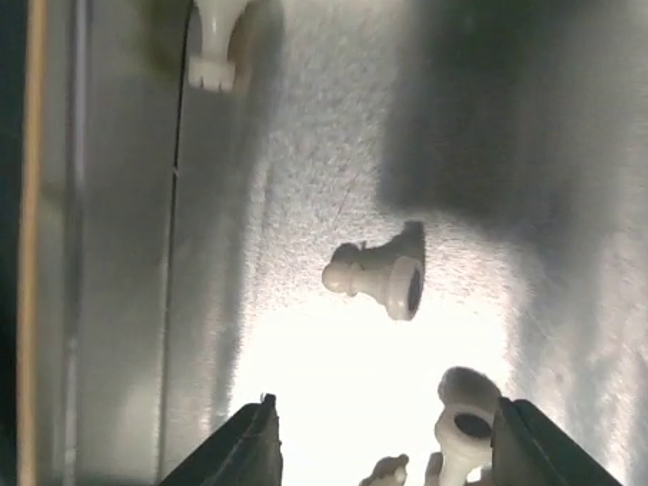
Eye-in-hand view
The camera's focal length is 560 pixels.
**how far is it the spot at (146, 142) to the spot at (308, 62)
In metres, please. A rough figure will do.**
0.04m.

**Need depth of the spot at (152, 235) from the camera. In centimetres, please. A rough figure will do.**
14cm.

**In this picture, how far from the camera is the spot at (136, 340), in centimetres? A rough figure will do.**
14cm.

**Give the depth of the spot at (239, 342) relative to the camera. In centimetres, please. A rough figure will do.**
16cm.

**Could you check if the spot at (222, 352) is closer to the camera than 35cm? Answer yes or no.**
Yes.

